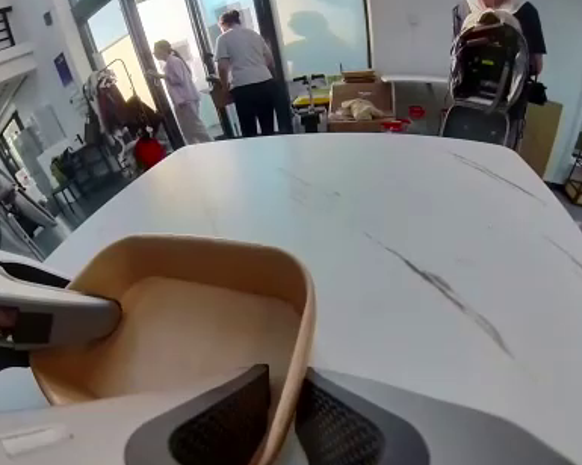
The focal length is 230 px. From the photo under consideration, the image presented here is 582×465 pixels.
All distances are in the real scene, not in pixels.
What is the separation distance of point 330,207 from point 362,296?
104mm

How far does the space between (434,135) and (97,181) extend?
4182 millimetres

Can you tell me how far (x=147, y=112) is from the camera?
222.5 cm

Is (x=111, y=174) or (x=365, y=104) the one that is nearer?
(x=365, y=104)

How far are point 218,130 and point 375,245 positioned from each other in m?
2.920

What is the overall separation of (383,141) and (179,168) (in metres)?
0.352

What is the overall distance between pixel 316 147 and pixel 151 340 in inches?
13.09

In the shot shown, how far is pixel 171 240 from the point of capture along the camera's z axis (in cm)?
12.0

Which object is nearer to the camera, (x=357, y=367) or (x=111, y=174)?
(x=357, y=367)

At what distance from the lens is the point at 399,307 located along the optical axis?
0.131 metres

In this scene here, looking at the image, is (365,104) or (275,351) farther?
(365,104)

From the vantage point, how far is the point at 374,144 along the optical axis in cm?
33.1

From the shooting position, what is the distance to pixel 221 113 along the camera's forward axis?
249.0cm

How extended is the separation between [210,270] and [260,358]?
0.178 ft

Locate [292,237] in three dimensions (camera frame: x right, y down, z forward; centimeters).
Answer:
(0.1, 0.4, 19.5)

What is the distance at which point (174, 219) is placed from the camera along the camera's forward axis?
9.97 inches

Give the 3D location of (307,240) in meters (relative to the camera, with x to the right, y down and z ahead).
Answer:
(0.014, 0.007, 0.190)

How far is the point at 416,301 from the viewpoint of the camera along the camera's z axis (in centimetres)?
13.1

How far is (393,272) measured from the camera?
0.497 feet

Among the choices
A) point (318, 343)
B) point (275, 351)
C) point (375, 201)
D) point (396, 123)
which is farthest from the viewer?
point (396, 123)

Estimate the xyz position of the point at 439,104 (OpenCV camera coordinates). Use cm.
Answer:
(109.1, -96.6, 144.2)

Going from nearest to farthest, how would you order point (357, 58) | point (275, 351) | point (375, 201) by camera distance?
point (275, 351), point (375, 201), point (357, 58)

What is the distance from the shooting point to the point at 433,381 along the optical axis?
9.4 centimetres
